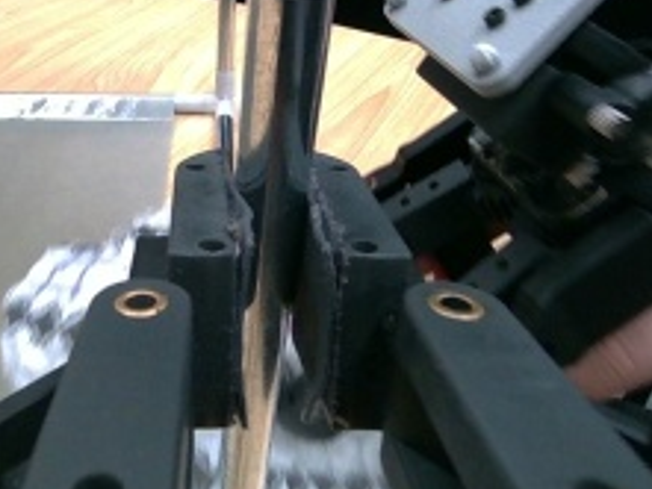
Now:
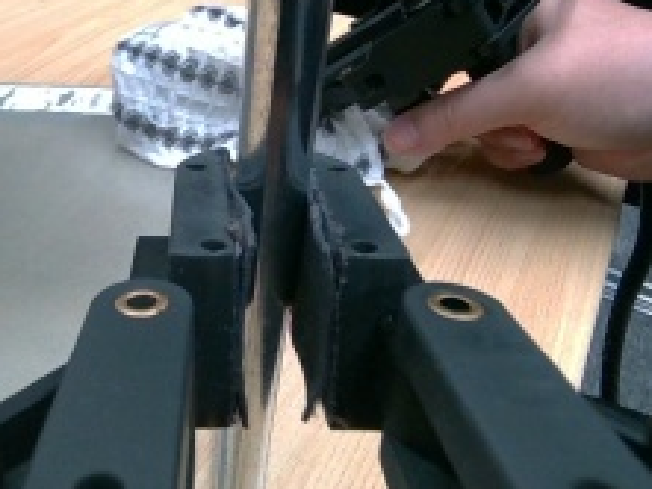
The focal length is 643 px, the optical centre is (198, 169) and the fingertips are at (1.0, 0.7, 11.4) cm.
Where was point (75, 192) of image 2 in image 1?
[57, 200]
